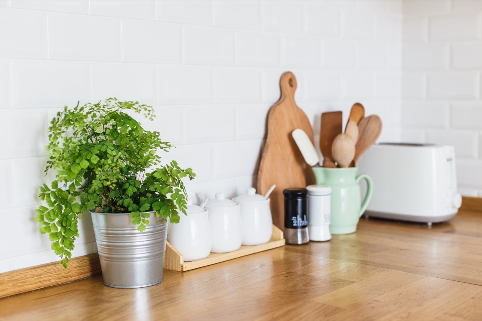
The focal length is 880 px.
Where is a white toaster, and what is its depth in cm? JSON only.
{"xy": [411, 181], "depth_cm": 211.4}
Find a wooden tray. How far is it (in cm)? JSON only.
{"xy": [217, 258], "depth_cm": 180.9}
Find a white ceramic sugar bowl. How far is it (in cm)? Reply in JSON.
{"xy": [255, 217], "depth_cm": 188.4}
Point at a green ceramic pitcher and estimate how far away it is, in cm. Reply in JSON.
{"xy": [344, 197], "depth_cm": 203.4}
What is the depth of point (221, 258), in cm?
181.8
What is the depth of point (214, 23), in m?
1.913
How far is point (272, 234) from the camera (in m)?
1.957
